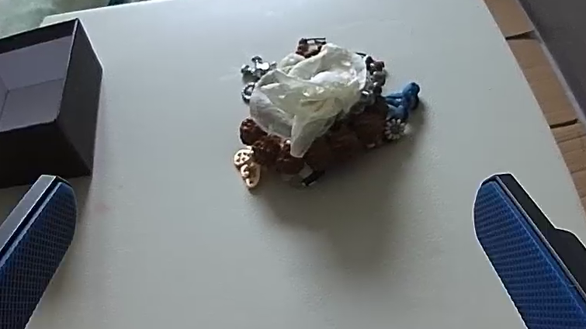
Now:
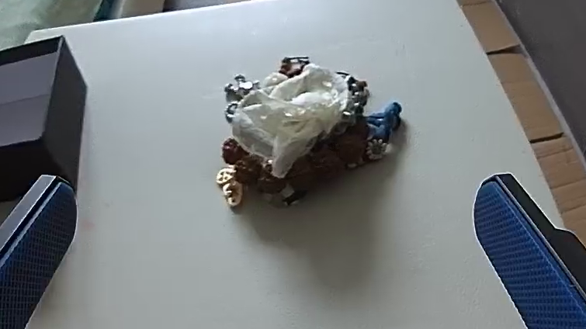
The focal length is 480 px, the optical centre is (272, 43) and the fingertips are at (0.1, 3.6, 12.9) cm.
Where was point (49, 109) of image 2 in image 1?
[64, 91]
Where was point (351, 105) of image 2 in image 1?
[370, 85]
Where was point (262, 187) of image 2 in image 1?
[281, 167]
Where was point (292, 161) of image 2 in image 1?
[310, 141]
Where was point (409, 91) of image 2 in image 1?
[426, 72]
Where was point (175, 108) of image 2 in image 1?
[192, 90]
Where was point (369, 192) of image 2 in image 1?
[387, 173]
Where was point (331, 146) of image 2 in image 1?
[349, 125]
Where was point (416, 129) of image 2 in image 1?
[434, 109]
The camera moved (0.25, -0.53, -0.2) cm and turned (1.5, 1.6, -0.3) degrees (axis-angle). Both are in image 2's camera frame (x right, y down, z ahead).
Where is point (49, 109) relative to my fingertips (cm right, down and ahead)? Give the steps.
Match in image 1: (64, 91)
Lens distortion: too large to triangulate
Depth by eye ≈ 30.1 cm
Right of the camera ≈ -15.3 cm
Down from the camera ≈ 4.5 cm
From the fingertips = (right, down, depth) − fingertips = (-15.3, 4.5, 30.1) − (0.1, 3.6, 12.9) = (-15.4, 0.9, 17.2) cm
Is that point where the fingertips would close? no
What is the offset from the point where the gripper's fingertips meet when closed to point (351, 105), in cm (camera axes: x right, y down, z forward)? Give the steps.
Match in image 1: (370, 85)
Lens distortion: small
Without the rotation = (370, 85) rotated by (-1.5, -1.6, 0.3) degrees = (356, 98)
Parallax in y = 98 − 105 = -7 px, too small to triangulate
Depth by eye ≈ 29.7 cm
Right of the camera = (x − centre x) × depth ÷ focal length = (351 − 272) × 29.7 ÷ 480 = 4.9 cm
Down from the camera = (y − centre y) × depth ÷ focal length = (105 − 43) × 29.7 ÷ 480 = 3.8 cm
From the fingertips = (right, down, depth) − fingertips = (4.9, 3.8, 29.7) − (0.1, 3.6, 12.9) = (4.8, 0.2, 16.8) cm
Is that point where the fingertips would close? no
